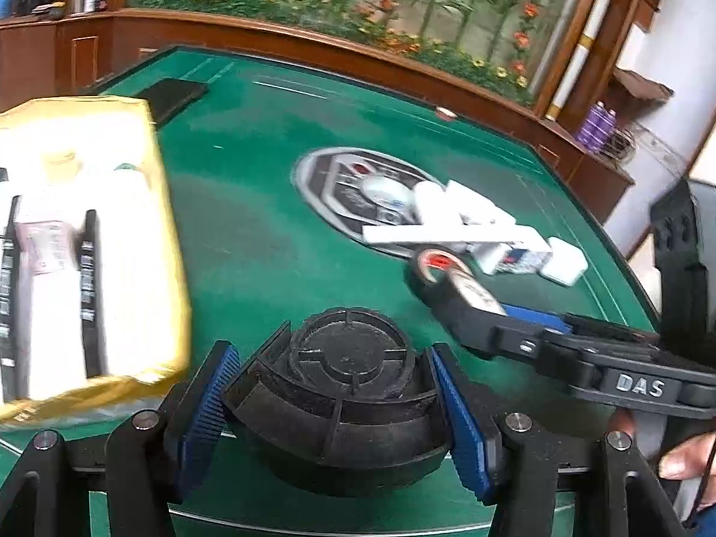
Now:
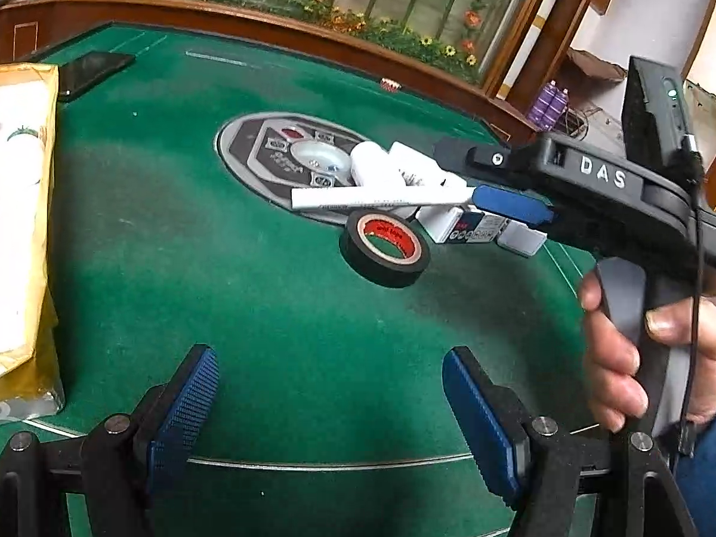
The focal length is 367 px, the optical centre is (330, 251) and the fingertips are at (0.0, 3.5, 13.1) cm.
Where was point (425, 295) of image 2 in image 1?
[476, 321]
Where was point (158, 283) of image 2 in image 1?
[253, 306]
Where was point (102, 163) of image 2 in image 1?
[191, 194]
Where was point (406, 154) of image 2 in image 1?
[461, 192]
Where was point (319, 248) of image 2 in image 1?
[388, 278]
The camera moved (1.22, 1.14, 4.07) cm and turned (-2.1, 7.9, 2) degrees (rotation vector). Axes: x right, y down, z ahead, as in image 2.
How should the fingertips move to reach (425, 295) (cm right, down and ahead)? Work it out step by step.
In image 1: (476, 321)
Lens distortion: small
Corrected for the turn = (476, 321) rotated by (2.1, -7.9, -2) degrees = (421, 300)
Shift in y = 300 - 295 = 5 px, too small to triangulate
Depth by eye ≈ 23.4 cm
Right of the camera ≈ 6.3 cm
Down from the camera ≈ 2.8 cm
From the fingertips = (right, down, depth) - fingertips = (6.3, 2.8, 23.4) - (0.0, 3.5, 13.1) = (6.3, -0.7, 10.3) cm
Would closing now pinch that exact spot? no
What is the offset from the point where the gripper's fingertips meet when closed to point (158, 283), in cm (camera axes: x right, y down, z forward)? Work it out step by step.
In image 1: (253, 306)
Lens distortion: too large to triangulate
Depth by eye ≈ 17.0 cm
Right of the camera ≈ -8.6 cm
Down from the camera ≈ 1.6 cm
From the fingertips = (right, down, depth) - fingertips = (-8.6, 1.6, 17.0) - (0.0, 3.5, 13.1) = (-8.6, -1.9, 3.9) cm
Would closing now pinch that exact spot? no
